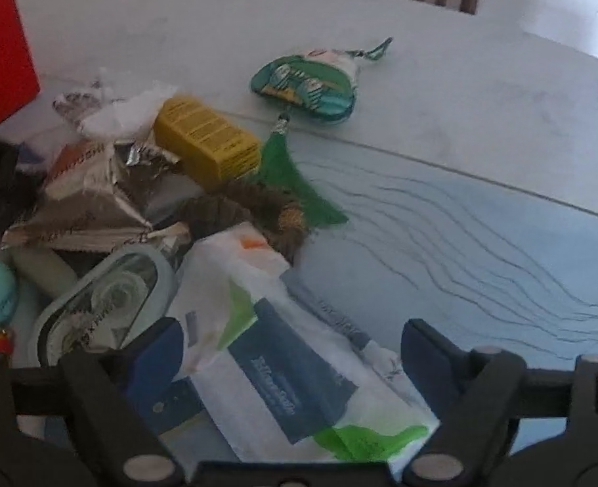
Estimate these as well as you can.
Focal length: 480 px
Seen from the camera, the spot at x=564, y=180 lies at a depth of 29.6 cm.
The camera sees the green embroidered pouch at x=308, y=87 at a depth of 29.6 cm.
When the yellow box at x=206, y=137 and the round white table at x=535, y=107 are compared by distance to the camera, the closer is the yellow box.
The oval tin at x=107, y=304 lies at roughly 19.5 cm from the camera.
Between the spot at x=474, y=40 and the spot at x=575, y=316, the one lying at greater depth is the spot at x=474, y=40.
The vector from the spot at x=474, y=40 to the oval tin at x=107, y=304 has a length of 41.1 cm.
Measured in 3D, the distance from the spot at x=564, y=180 to the round white table at x=535, y=107 is 9.0 cm.
